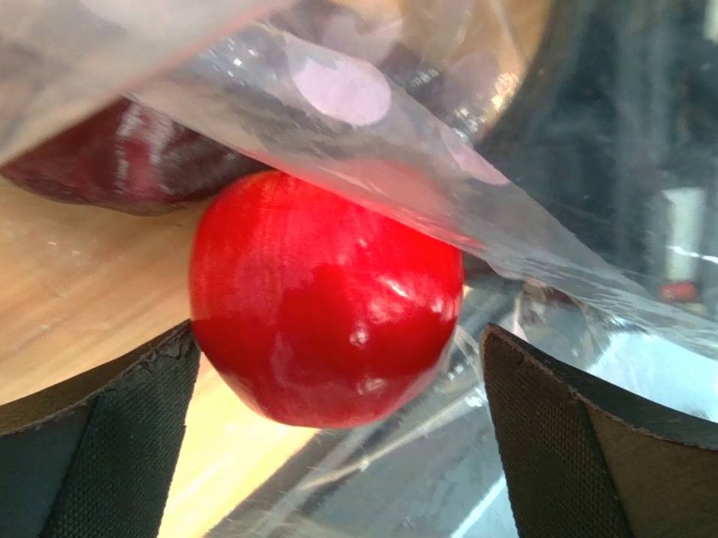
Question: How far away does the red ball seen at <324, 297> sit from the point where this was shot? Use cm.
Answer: 11.7 cm.

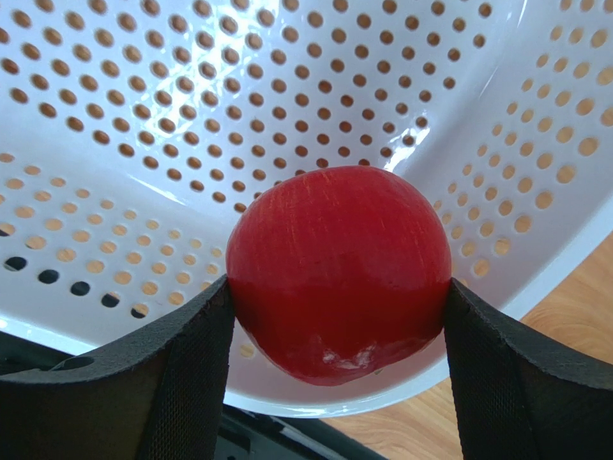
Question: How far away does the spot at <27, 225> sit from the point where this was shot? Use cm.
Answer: 17.9 cm.

